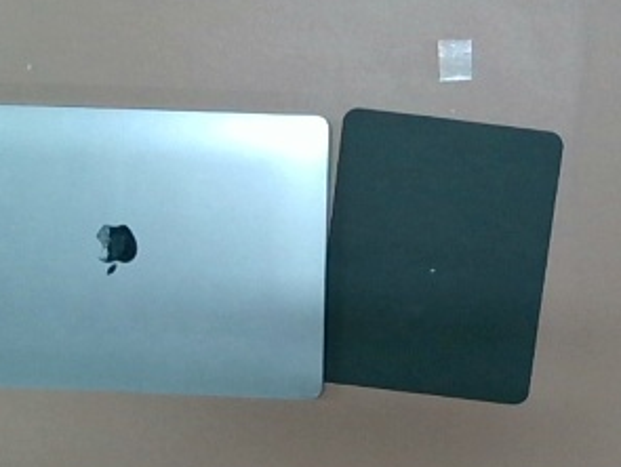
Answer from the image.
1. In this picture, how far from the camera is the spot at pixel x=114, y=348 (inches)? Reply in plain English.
Seen from the camera, the spot at pixel x=114, y=348 lies at a depth of 24.7 in.
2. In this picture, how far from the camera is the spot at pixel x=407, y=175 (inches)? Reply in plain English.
Seen from the camera, the spot at pixel x=407, y=175 lies at a depth of 23.6 in.
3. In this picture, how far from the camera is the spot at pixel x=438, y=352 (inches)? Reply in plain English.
Seen from the camera, the spot at pixel x=438, y=352 lies at a depth of 24.1 in.
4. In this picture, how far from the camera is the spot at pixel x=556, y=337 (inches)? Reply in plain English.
Seen from the camera, the spot at pixel x=556, y=337 lies at a depth of 23.7 in.
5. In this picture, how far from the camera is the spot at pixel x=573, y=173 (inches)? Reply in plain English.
Seen from the camera, the spot at pixel x=573, y=173 lies at a depth of 23.2 in.
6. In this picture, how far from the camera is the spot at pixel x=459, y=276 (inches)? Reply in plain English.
Seen from the camera, the spot at pixel x=459, y=276 lies at a depth of 23.8 in.
